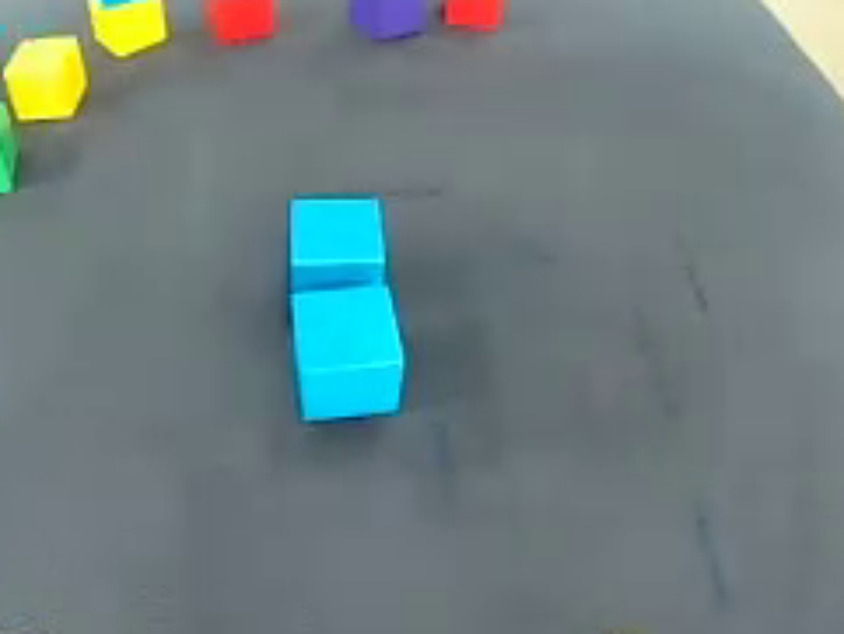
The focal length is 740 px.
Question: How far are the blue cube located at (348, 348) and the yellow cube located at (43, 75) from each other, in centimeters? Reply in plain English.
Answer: The vector from the blue cube located at (348, 348) to the yellow cube located at (43, 75) has a length of 21.7 cm.

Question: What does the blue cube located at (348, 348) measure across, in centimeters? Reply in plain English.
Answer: The real-world width of the blue cube located at (348, 348) is close to 3.1 cm.

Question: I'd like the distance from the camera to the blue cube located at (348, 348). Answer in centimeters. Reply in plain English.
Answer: The depth of the blue cube located at (348, 348) is 21.6 cm.

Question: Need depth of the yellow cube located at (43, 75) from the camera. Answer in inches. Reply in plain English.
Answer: From the lens, the yellow cube located at (43, 75) is about 12.0 in away.

